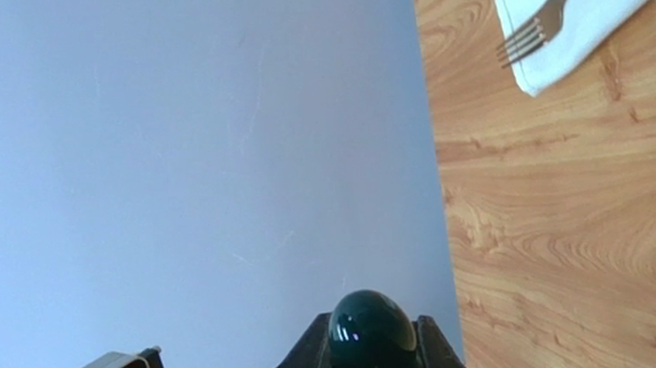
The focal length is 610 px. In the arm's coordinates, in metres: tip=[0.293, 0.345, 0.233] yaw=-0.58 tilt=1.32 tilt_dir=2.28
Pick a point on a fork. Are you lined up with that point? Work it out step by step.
Fork: pixel (539, 27)
Where the gripper would land, going straight down: right of the image
Error right in the image: about -0.271 m
Error up in the image: about -0.006 m
Image right, in the arm's axes = (cos(yaw), sin(yaw)) = (cos(-0.58), sin(-0.58)) = (0.836, -0.548)
Image up, in the arm's axes = (-sin(yaw), cos(yaw)) = (0.548, 0.836)
Move = error right * image right + error up * image up = -0.271 * (0.836, -0.548) + (-0.006) * (0.548, 0.836) = (-0.230, 0.143) m
Goal = tip + move = (0.293, 0.345) + (-0.230, 0.143) = (0.063, 0.488) m
Length of the move = sqrt((-0.230)^2 + 0.143^2) = 0.271 m
Lined up (within 0.02 m)? 0.271 >= 0.02, so no
